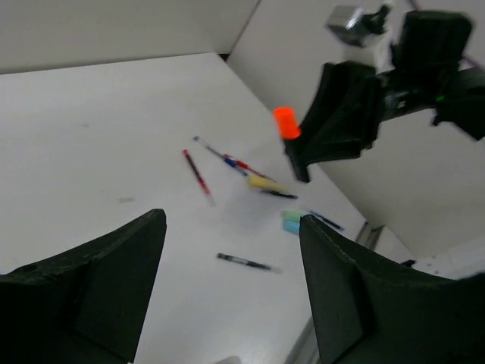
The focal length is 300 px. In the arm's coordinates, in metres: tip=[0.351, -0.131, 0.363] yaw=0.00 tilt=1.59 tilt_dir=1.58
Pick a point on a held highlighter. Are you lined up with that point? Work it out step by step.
Held highlighter: pixel (286, 121)
Where the gripper would land if lowered vertically: (104, 348)
Offset right in the picture ~ 0.083 m
Offset up in the picture ~ 0.177 m
Picture right, in the arm's axes = (cos(yaw), sin(yaw)) = (cos(0.00), sin(0.00)) = (1.000, 0.000)
Picture up, in the arm's axes = (-sin(yaw), cos(yaw)) = (0.000, 1.000)
Move = offset right * picture right + offset up * picture up = 0.083 * (1.000, 0.000) + 0.177 * (0.000, 1.000) = (0.083, 0.177) m
Goal = tip + move = (0.351, -0.131) + (0.083, 0.177) = (0.434, 0.046) m
Distance to move = sqrt(0.083**2 + 0.177**2) = 0.195 m
Lined up (within 0.02 m)? 0.195 >= 0.02, so no
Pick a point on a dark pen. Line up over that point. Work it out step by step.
Dark pen: pixel (246, 262)
Where the gripper would land if lowered vertically: (104, 348)
Offset right in the picture ~ 0.209 m
Offset up in the picture ~ 0.170 m
Picture right, in the arm's axes = (cos(yaw), sin(yaw)) = (cos(0.00), sin(0.00)) = (1.000, 0.000)
Picture up, in the arm's axes = (-sin(yaw), cos(yaw)) = (0.000, 1.000)
Move = offset right * picture right + offset up * picture up = 0.209 * (1.000, 0.000) + 0.170 * (0.000, 1.000) = (0.209, 0.170) m
Goal = tip + move = (0.351, -0.131) + (0.209, 0.170) = (0.560, 0.039) m
Distance to move = sqrt(0.209**2 + 0.170**2) = 0.269 m
Lined up before the move (within 0.02 m)? 0.269 >= 0.02, so no
